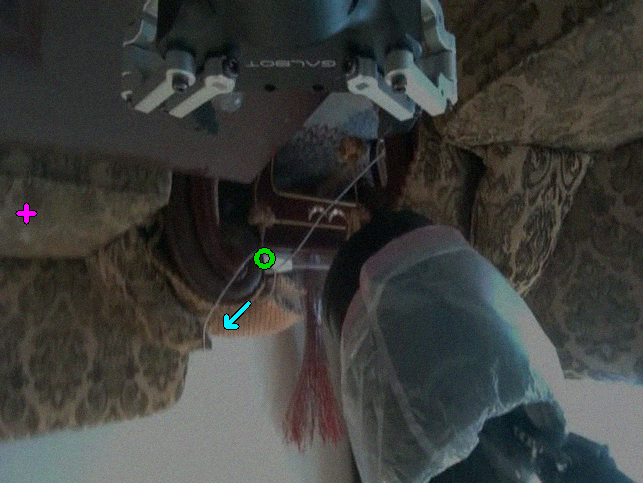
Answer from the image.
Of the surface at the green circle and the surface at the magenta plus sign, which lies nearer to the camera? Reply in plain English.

The surface at the magenta plus sign, I think.

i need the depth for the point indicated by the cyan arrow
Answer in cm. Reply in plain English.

That's 158.7 centimeters.

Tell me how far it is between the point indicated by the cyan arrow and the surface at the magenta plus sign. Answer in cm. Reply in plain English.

My estimate is 89.3 centimeters.

